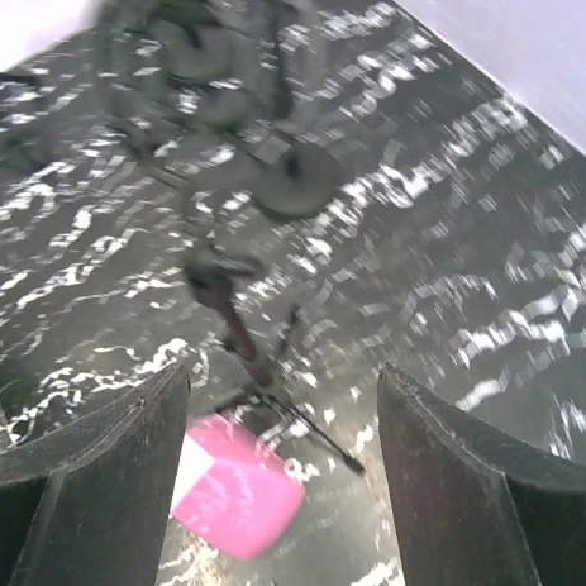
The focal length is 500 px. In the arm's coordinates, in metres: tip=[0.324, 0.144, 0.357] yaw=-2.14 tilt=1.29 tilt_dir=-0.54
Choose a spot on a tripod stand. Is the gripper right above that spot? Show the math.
Tripod stand: pixel (211, 271)
Spot straight below the gripper: (323, 481)
Error right in the picture ≈ -0.037 m
Error up in the picture ≈ 0.064 m
Picture right, in the arm's axes = (cos(yaw), sin(yaw)) = (cos(-2.14), sin(-2.14)) = (-0.539, -0.842)
Picture up, in the arm's axes = (-sin(yaw), cos(yaw)) = (0.842, -0.539)
Move = error right × picture right + error up × picture up = -0.037 × (-0.539, -0.842) + 0.064 × (0.842, -0.539) = (0.074, -0.003) m
Target = tip + move = (0.324, 0.144) + (0.074, -0.003) = (0.398, 0.141) m
Distance to move = √(0.074² + (-0.003)²) = 0.074 m
Lined up (within 0.02 m)? 0.074 ≥ 0.02, so no
